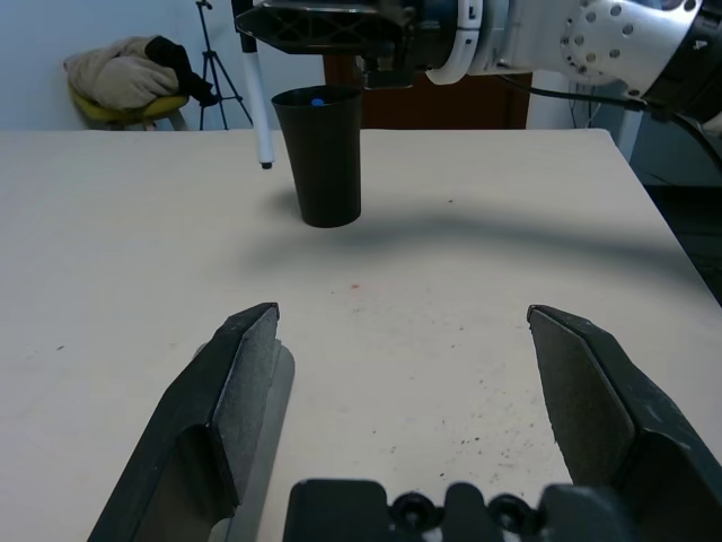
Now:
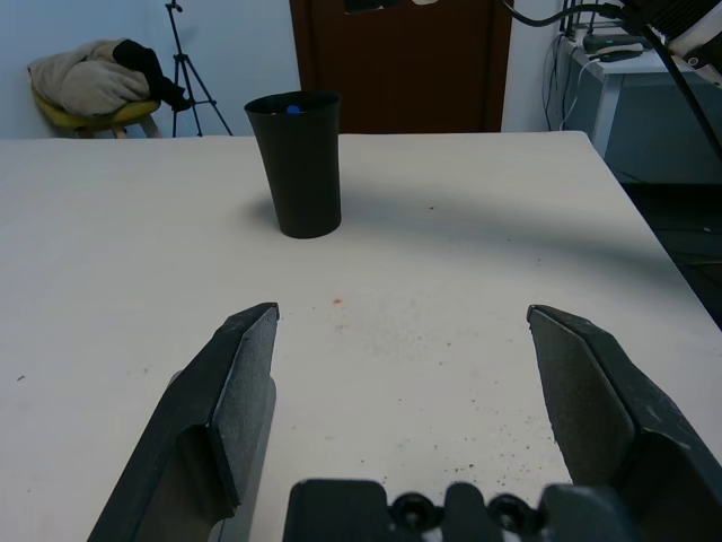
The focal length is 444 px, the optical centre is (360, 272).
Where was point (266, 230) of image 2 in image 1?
[288, 220]
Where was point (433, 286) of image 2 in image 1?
[448, 275]
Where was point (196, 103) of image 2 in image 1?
[223, 98]
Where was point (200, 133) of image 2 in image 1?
[226, 127]
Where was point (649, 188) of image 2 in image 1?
[676, 190]
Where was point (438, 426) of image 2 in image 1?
[447, 405]
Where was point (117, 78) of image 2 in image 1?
[148, 74]
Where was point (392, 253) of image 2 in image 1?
[409, 244]
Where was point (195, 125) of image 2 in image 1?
[221, 120]
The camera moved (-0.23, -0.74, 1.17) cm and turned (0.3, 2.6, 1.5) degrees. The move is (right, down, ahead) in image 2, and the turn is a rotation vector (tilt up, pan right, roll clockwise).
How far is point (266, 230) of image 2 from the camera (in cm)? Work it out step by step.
Match in image 1: (288, 220)
Lens distortion: small
With the camera's turn undone = (288, 220) rotated by (-0.3, -2.6, -1.5) degrees = (266, 224)
Parallax in y = 224 − 230 = -6 px, too small to triangulate
Depth ≈ 41.9 cm
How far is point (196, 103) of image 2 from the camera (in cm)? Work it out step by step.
Match in image 1: (223, 98)
Lens distortion: small
With the camera's turn undone = (223, 98) rotated by (-0.3, -2.6, -1.5) degrees = (196, 102)
Parallax in y = 102 − 103 = -1 px, too small to triangulate
Depth ≈ 216.4 cm
